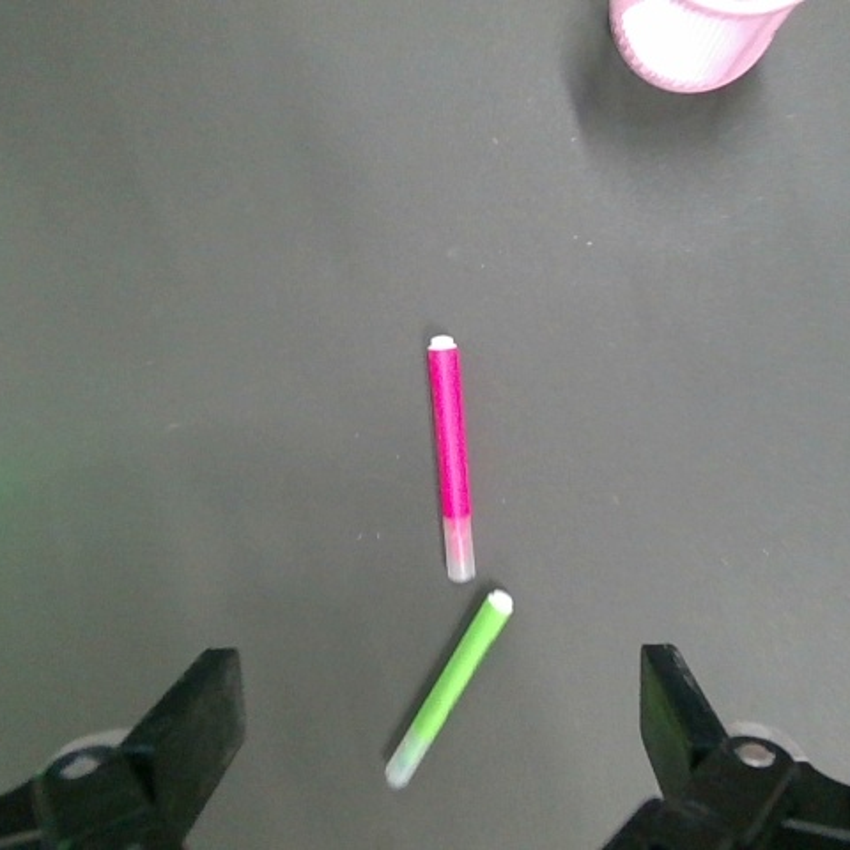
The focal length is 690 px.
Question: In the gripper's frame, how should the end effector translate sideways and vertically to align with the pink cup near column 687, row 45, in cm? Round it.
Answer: right: 9cm; up: 21cm

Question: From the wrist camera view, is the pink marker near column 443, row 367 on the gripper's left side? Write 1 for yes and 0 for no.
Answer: 1

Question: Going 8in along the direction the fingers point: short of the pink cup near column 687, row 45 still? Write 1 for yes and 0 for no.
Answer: 0

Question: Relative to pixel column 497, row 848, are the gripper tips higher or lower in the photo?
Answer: higher

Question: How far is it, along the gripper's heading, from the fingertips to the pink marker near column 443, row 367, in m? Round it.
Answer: 0.20m

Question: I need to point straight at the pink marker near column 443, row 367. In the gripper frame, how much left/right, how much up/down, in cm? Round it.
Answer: left: 1cm; up: 8cm

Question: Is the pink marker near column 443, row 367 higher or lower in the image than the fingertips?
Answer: higher

